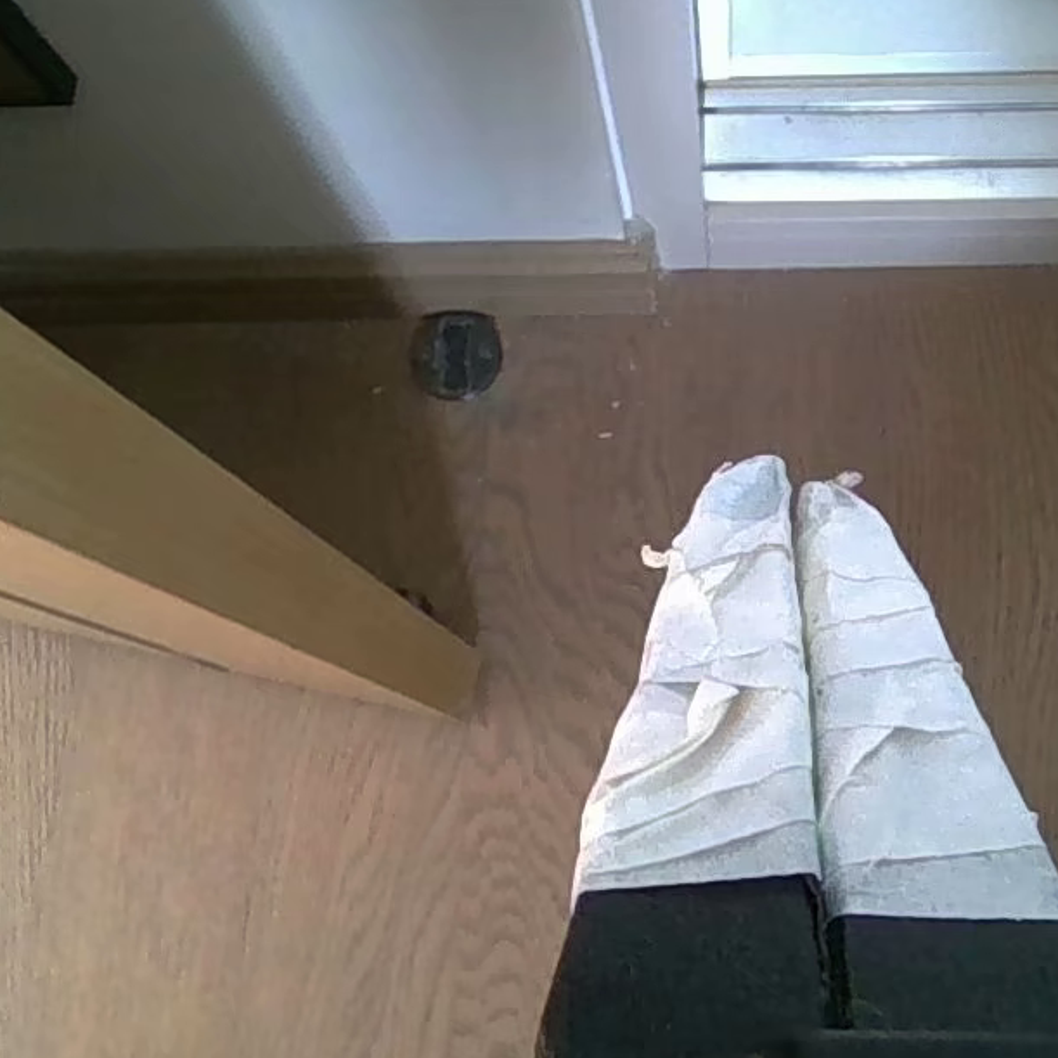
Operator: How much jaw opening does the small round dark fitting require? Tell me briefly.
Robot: Looks like 6.1 centimeters.
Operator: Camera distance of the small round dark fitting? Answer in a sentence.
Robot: It's about 76.2 centimeters away.
